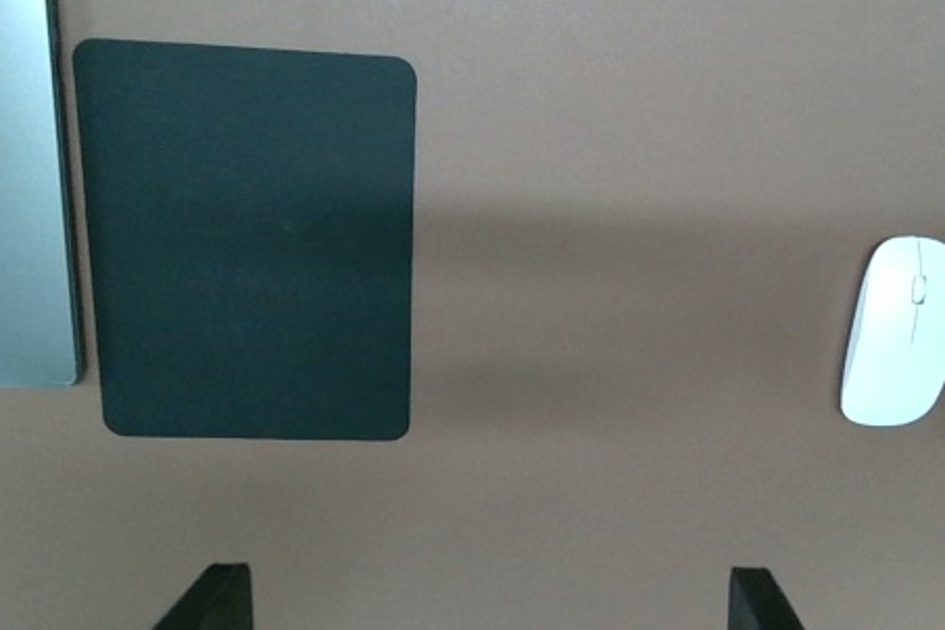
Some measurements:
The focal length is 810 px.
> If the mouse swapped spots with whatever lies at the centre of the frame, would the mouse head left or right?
Left.
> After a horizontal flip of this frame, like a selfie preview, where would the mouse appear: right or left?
Left.
